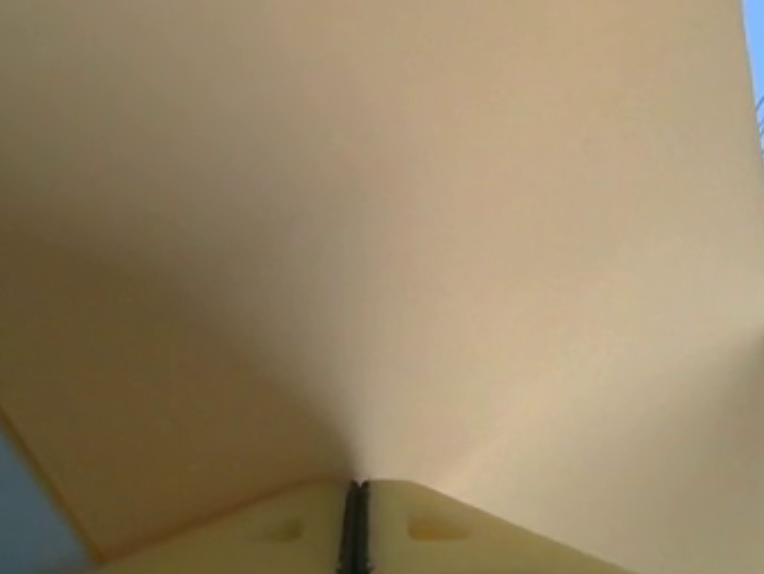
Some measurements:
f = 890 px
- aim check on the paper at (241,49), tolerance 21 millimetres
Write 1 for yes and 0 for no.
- 0
